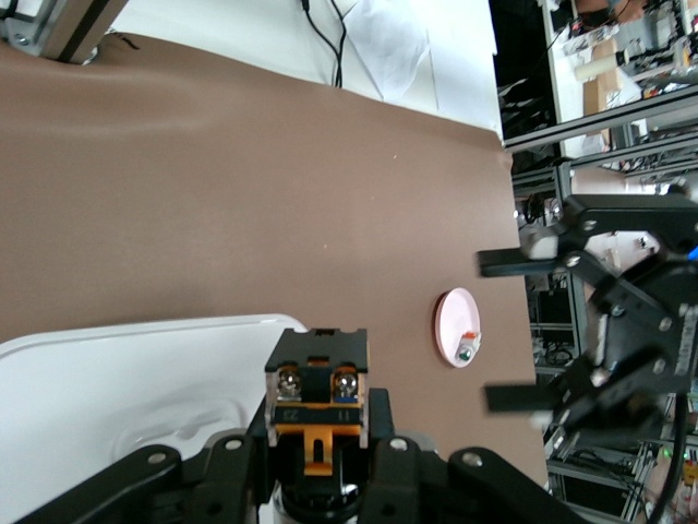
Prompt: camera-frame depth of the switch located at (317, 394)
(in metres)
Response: approx. 0.118 m

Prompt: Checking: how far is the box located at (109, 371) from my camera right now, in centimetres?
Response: approx. 32.8 cm

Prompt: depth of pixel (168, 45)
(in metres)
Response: approx. 0.539 m

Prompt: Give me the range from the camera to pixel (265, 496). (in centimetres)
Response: approx. 12.4 cm

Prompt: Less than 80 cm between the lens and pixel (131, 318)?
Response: yes

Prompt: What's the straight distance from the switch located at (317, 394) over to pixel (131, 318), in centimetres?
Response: approx. 44.0 cm

